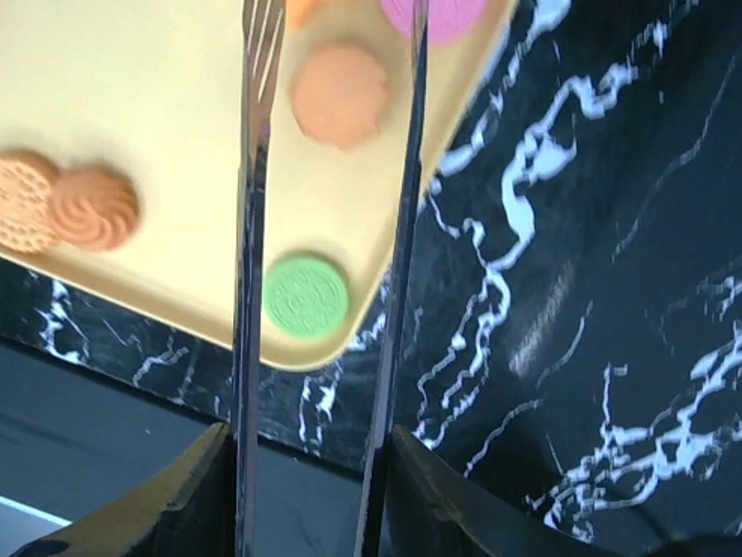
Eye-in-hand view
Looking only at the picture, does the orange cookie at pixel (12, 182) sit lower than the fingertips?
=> no
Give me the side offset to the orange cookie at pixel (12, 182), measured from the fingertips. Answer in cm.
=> 14.3 cm to the left
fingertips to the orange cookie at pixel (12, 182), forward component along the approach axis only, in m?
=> 0.166 m
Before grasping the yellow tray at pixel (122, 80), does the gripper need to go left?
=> yes
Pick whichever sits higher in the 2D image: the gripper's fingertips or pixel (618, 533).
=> the gripper's fingertips
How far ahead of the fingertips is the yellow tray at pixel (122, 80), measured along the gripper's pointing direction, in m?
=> 0.186 m
